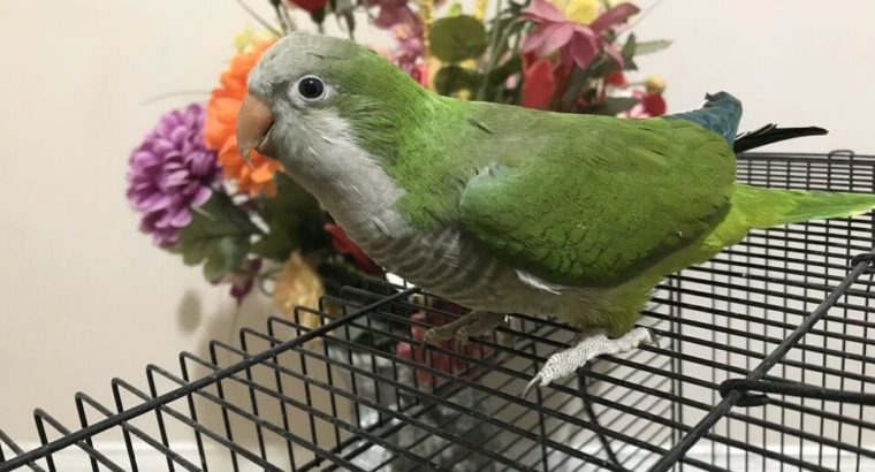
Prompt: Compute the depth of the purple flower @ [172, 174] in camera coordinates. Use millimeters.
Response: 585 mm

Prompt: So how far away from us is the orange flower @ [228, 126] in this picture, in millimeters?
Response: 545 mm

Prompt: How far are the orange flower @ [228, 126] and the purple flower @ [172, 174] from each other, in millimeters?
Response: 62 mm

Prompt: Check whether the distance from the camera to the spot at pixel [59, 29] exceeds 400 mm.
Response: yes

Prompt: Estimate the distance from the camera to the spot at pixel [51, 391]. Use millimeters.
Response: 809 mm

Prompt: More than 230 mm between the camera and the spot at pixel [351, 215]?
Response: yes

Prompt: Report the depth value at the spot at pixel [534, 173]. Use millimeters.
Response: 396 mm

